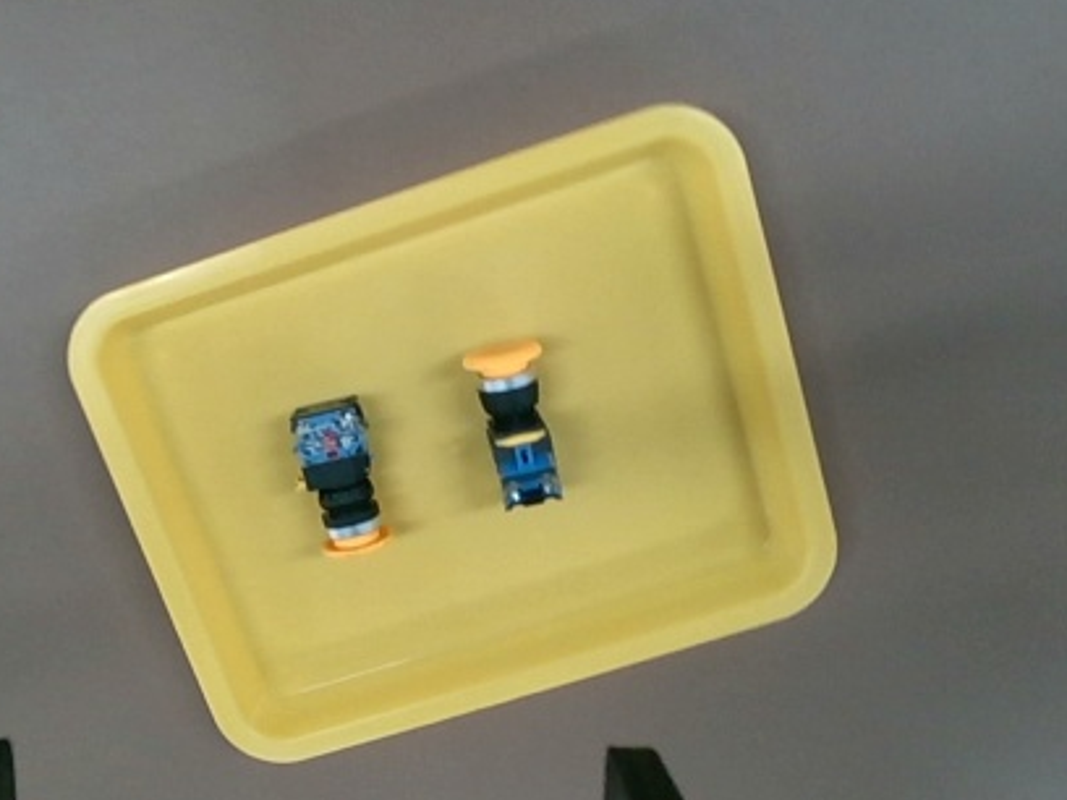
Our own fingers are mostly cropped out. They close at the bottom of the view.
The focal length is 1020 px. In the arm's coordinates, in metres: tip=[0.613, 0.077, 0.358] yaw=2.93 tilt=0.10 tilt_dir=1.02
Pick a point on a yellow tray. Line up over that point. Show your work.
Yellow tray: at (605, 241)
Going straight down, the gripper lands at: (382, 375)
Error right in the image ~ 0.110 m
Error up in the image ~ 0.067 m
Image right, in the arm's axes = (cos(yaw), sin(yaw)) = (cos(2.93), sin(2.93)) = (-0.978, 0.210)
Image up, in the arm's axes = (-sin(yaw), cos(yaw)) = (-0.210, -0.978)
Move = error right * image right + error up * image up = 0.110 * (-0.978, 0.210) + 0.067 * (-0.210, -0.978) = (-0.122, -0.042) m
Goal = tip + move = (0.613, 0.077) + (-0.122, -0.042) = (0.491, 0.035) m
Distance to move = sqrt((-0.122)**2 + (-0.042)**2) = 0.129 m
Lined up before moving (within 0.02 m)? 0.129 >= 0.02, so no
